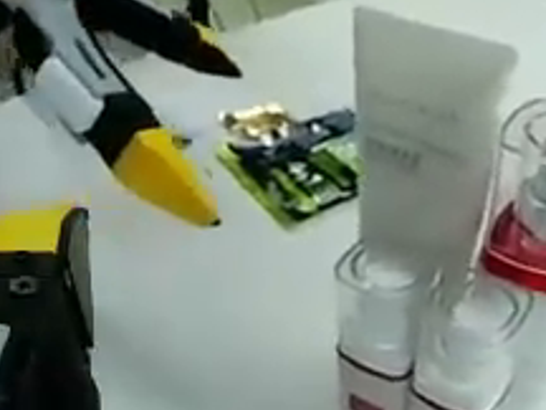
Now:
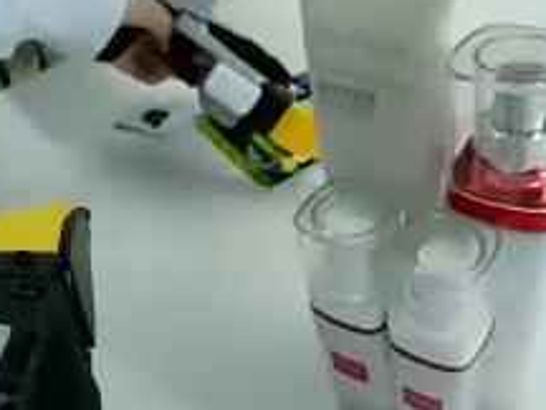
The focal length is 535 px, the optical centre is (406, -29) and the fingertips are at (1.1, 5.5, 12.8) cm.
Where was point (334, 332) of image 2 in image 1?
[358, 376]
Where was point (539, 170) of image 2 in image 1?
out of view
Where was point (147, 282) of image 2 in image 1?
[160, 304]
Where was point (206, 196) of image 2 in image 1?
[223, 225]
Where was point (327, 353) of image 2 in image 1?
[345, 394]
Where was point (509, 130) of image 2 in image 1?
out of view
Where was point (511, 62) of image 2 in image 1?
out of view
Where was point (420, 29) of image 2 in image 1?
[472, 98]
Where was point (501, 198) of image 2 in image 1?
[534, 262]
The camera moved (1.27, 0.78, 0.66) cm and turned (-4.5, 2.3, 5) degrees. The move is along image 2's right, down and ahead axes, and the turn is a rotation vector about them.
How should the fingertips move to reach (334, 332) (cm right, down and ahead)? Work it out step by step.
Match in image 1: (358, 376)
Lens distortion: too large to triangulate
Depth by eye ≈ 14.6 cm
Right of the camera ≈ -2.4 cm
Down from the camera ≈ 11.9 cm
Offset = (right, down, depth) - fingertips = (-2.4, 11.9, 14.6) - (1.1, 5.5, 12.8) = (-3.5, 6.4, 1.8) cm
Between the fingers? no
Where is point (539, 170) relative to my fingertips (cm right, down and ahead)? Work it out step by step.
Match in image 1: out of view, so can't triangulate
Depth by eye ≈ 14.0 cm
Right of the camera ≈ 3.7 cm
Down from the camera ≈ 5.6 cm
Offset = (right, down, depth) - fingertips = (3.7, 5.6, 14.0) - (1.1, 5.5, 12.8) = (2.6, 0.1, 1.2) cm
Between the fingers? maybe
